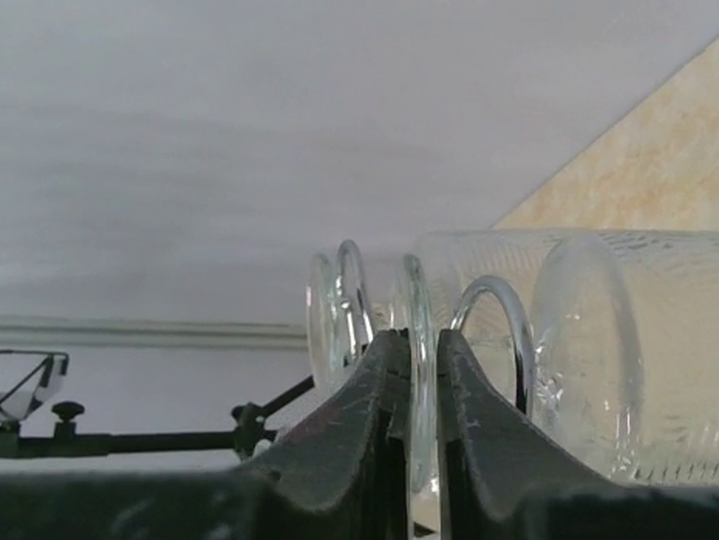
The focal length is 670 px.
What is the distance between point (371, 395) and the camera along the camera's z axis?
0.102 meters

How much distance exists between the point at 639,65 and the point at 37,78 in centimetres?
46.6

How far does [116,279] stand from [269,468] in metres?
0.832

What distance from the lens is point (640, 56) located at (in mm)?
512

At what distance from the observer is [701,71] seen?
49.7 centimetres

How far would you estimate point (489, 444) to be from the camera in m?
0.083

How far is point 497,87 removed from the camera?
545 mm

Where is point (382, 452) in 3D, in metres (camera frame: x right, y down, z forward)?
(0.003, 0.022, 0.082)

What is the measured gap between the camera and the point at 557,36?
1.611 feet

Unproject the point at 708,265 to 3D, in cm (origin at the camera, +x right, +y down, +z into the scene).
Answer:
(8.2, -0.1, 14.8)

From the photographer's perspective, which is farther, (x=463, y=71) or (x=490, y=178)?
(x=490, y=178)

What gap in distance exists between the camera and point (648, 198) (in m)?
0.544

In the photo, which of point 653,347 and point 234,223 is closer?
point 653,347

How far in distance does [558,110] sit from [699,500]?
0.590 metres

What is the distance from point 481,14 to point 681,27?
15.8 cm

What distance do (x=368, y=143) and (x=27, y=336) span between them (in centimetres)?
60.2

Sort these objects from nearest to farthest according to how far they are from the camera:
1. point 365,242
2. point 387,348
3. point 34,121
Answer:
point 387,348, point 34,121, point 365,242

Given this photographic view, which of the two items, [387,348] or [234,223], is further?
[234,223]

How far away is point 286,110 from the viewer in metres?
0.567

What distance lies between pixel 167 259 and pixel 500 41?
49.1cm

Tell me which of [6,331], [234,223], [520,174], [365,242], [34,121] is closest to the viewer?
[34,121]

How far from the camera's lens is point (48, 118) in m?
0.561

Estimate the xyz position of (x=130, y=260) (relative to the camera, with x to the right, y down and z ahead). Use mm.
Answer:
(-262, -12, 813)
